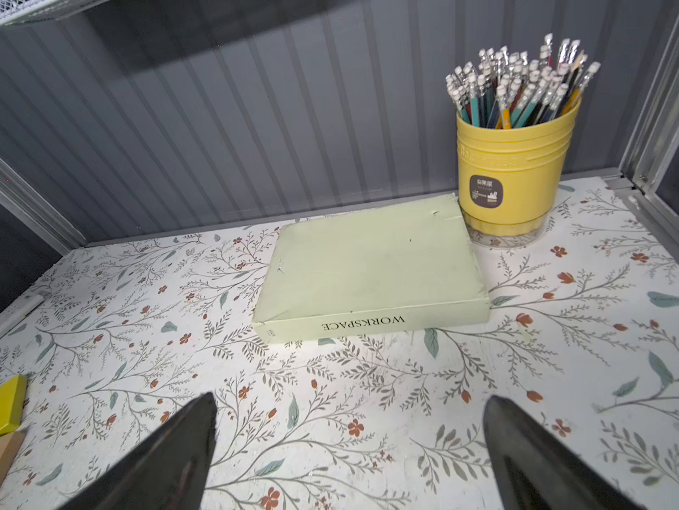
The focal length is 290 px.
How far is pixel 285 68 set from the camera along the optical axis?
0.432 m

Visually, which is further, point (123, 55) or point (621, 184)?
point (123, 55)

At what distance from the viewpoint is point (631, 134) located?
381mm

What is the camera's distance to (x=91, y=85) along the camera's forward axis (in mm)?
500

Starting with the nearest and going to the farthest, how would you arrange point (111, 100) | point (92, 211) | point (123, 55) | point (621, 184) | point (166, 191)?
point (621, 184), point (123, 55), point (111, 100), point (166, 191), point (92, 211)

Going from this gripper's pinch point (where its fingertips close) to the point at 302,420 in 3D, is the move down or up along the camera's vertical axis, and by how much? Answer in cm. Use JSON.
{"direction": "down", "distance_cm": 10.6}

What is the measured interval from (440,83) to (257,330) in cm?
40.4

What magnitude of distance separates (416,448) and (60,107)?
764mm

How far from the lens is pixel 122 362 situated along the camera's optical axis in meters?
0.423

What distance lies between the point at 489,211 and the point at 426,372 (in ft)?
0.621

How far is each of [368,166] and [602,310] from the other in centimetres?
38.4

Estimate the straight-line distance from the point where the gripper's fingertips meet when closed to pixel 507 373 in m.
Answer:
0.239

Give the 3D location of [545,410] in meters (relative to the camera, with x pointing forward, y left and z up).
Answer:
(0.240, -0.179, -0.125)

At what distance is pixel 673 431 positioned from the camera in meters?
0.207

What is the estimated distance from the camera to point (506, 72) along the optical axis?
10.49 inches

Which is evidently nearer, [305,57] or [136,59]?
[305,57]

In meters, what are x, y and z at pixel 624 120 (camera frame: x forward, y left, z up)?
(0.370, -0.394, 0.172)

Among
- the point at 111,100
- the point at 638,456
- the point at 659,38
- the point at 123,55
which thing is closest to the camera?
the point at 638,456

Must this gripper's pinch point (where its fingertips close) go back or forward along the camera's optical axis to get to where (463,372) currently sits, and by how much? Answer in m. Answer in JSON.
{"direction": "forward", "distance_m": 0.184}

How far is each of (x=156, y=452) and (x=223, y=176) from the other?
0.588 metres

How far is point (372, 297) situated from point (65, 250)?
0.849m

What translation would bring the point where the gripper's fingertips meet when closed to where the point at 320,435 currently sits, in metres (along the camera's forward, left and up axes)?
(0.184, 0.024, -0.113)

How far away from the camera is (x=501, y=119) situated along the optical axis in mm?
270

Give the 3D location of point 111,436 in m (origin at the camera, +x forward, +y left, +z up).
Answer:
(0.345, 0.261, -0.195)

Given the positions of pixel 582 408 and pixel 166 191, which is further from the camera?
pixel 166 191

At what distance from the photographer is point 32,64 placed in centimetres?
48.7

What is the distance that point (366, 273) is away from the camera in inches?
13.85
